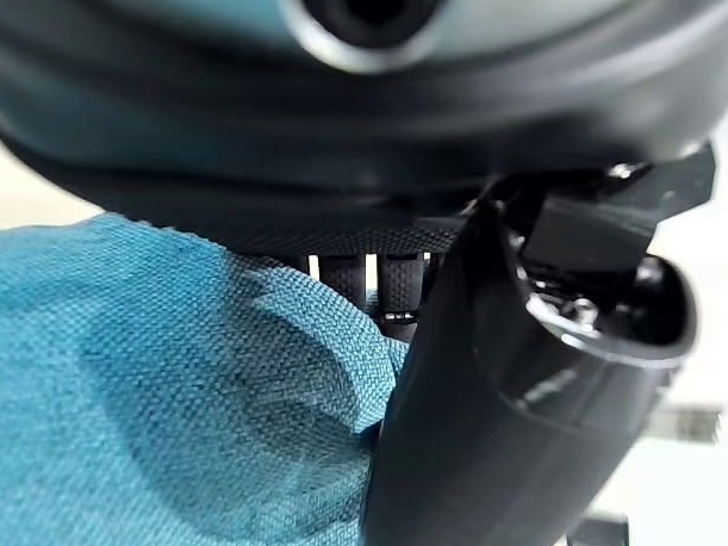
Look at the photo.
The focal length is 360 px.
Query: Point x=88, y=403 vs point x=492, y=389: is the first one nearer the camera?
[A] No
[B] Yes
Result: A
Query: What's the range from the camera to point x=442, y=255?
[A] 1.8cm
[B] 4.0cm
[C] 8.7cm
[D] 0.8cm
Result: C
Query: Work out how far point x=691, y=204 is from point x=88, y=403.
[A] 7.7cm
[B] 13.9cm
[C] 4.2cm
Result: B
